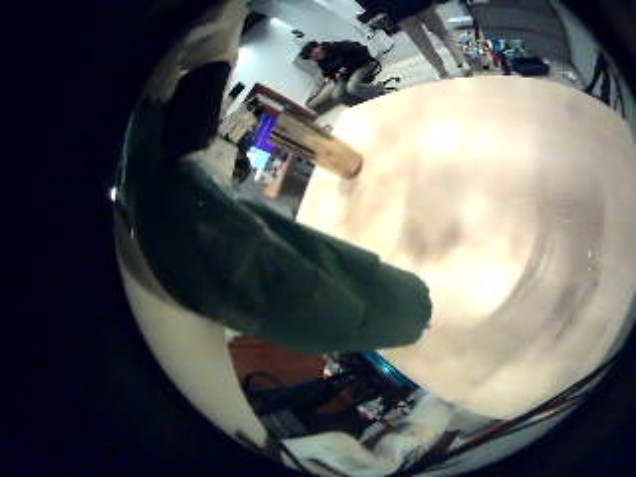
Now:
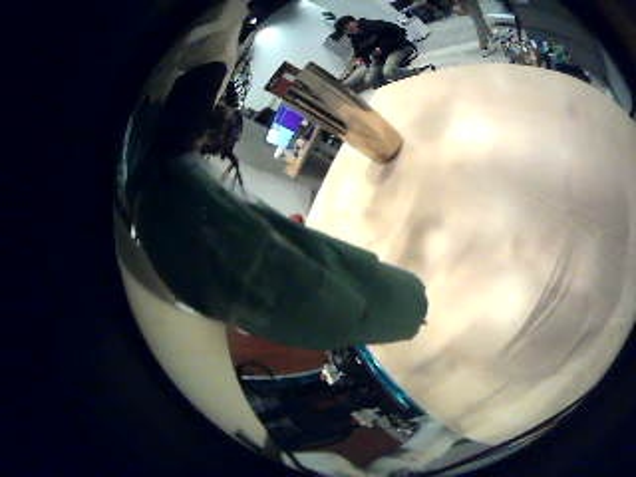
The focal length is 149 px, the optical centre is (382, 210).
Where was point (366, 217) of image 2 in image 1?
[340, 220]
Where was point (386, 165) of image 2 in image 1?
[354, 180]
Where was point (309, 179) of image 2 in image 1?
[288, 198]
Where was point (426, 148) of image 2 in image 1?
[377, 163]
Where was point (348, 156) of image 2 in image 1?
[323, 174]
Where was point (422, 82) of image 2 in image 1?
[376, 108]
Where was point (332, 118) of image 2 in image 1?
[307, 149]
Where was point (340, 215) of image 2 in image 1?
[321, 223]
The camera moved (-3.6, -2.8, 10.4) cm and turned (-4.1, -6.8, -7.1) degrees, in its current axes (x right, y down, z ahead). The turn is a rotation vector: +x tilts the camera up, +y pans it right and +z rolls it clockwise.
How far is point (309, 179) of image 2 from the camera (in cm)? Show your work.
In image 1: (288, 198)
Lens distortion: too large to triangulate
Estimated depth ≈ 261.2 cm
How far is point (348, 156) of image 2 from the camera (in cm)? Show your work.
In image 1: (323, 174)
Lens distortion: small
Without the rotation = (323, 174) rotated by (4.1, 6.8, 7.1) degrees = (347, 158)
Disparity in y = 158 − 156 = 2 px, too small to triangulate
Estimated depth ≈ 48.0 cm
